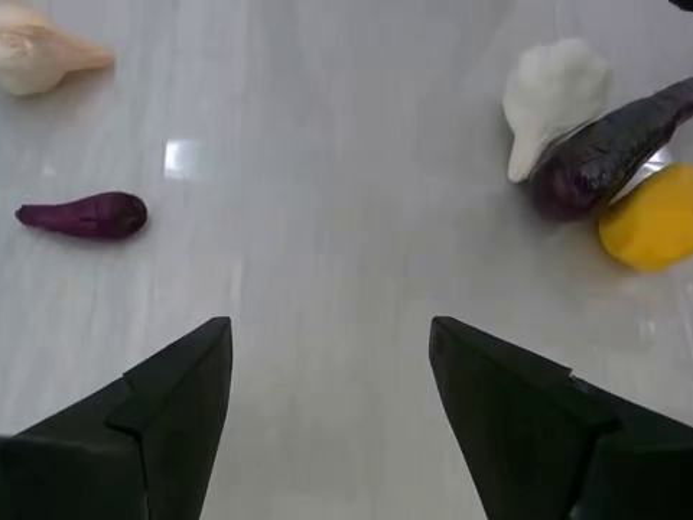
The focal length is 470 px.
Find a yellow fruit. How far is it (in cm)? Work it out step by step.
Location: (670, 218)
Endpoints: (642, 182), (691, 255)
Apparent size = √((691 − 642)² + (255 − 182)²) = 88 px
Real size ≈ 4.3 cm
Depth = focal length × real size ÷ apparent size = 470 × 4.3 ÷ 88 = 23.0 cm
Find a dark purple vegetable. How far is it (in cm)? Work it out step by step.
Location: (106, 215)
Endpoints: (16, 215), (146, 215)
Apparent size = 146 − 16 = 130 px
Real size ≈ 6.0 cm
Depth = focal length × real size ÷ apparent size = 470 × 6.0 ÷ 130 = 21.7 cm
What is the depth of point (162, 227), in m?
0.238
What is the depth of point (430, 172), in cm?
26.8
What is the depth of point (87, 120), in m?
0.253
